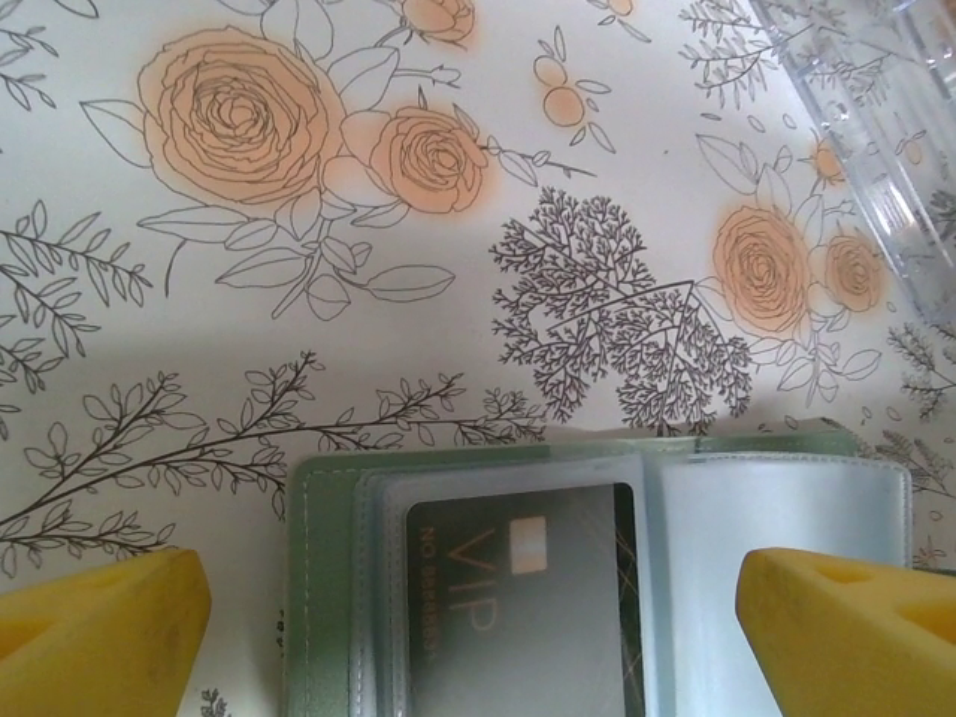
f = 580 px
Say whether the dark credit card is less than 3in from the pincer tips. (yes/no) Yes
